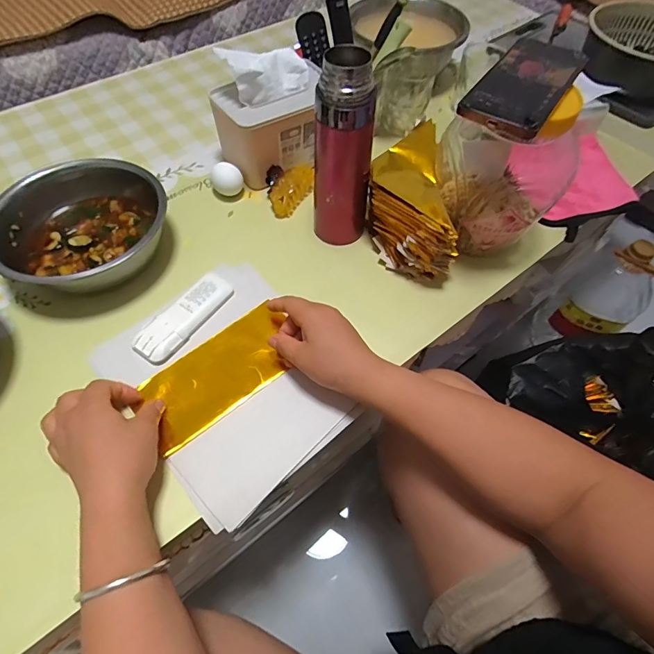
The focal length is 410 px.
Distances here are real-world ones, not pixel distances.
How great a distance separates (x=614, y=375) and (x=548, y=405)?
0.136 metres

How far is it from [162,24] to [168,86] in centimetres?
57.5

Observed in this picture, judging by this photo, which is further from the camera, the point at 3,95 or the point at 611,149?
the point at 3,95

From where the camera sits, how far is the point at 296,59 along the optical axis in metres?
0.570

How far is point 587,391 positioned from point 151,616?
0.807 metres

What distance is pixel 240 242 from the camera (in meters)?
0.562

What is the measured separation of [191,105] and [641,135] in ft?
2.469

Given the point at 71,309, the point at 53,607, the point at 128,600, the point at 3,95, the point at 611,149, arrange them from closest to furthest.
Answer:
the point at 128,600, the point at 53,607, the point at 71,309, the point at 611,149, the point at 3,95

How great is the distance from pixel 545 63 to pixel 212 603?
3.433ft

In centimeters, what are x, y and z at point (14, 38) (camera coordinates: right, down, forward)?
(-73.5, -67.8, 95.9)

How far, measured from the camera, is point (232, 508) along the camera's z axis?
14.71 inches

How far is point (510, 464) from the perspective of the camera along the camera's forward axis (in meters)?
0.340

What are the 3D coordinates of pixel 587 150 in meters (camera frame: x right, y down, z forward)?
(0.394, -0.267, 0.616)

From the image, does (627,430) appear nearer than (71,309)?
No

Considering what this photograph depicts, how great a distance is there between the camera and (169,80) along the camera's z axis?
746 mm

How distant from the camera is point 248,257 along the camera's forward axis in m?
0.555

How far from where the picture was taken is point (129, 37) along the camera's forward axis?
108.1cm

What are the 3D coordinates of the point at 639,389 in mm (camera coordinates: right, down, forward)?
(587, 117, 766)

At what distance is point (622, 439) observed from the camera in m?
0.801

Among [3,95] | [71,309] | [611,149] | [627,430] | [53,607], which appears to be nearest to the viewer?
[53,607]

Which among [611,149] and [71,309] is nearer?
[71,309]

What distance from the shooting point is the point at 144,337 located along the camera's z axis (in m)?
0.450

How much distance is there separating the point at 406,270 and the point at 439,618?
0.397m
